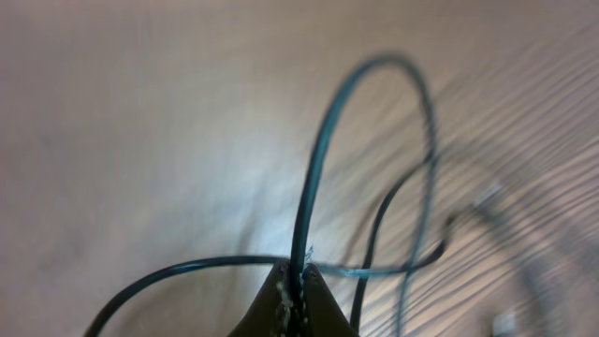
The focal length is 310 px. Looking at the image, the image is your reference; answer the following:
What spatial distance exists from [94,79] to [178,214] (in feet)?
0.372

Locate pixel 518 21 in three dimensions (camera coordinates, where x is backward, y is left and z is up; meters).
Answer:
(-0.320, -0.231, 0.158)

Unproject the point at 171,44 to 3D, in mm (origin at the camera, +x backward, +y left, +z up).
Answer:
(-230, 98, 95)

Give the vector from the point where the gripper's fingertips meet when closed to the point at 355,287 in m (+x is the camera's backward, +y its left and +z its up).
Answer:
(-0.110, -0.038, -0.046)

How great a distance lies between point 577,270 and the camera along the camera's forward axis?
9.68 inches

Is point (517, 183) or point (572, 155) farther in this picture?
point (572, 155)

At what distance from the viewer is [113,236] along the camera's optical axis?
0.605 feet

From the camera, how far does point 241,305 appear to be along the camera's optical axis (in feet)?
0.616

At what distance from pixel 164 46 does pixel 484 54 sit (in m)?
0.291

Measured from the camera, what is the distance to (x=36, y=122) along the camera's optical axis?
0.194 m

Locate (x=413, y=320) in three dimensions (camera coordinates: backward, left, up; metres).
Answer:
(-0.207, -0.077, -0.104)

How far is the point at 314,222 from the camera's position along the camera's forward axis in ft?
0.697

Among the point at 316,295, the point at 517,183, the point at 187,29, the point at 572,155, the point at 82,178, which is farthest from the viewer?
the point at 572,155

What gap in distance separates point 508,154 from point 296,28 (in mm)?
215

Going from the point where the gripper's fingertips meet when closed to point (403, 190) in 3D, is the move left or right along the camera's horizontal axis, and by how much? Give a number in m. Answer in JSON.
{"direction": "right", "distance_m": 0.080}

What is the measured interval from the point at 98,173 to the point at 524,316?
0.316 metres

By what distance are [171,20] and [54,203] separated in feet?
0.508

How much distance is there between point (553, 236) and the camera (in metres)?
0.250

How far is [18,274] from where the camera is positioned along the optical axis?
169 mm

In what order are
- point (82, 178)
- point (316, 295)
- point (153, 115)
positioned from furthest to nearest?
point (153, 115), point (82, 178), point (316, 295)

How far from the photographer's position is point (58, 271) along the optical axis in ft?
0.569

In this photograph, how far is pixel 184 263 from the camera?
0.188 metres

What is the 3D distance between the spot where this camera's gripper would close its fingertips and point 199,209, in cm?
12.3

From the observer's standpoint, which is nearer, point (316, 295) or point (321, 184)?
point (316, 295)

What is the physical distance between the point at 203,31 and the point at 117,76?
7.3 cm

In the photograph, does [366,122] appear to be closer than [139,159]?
No

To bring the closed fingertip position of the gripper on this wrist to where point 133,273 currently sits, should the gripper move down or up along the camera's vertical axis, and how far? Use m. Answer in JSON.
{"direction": "down", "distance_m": 0.029}
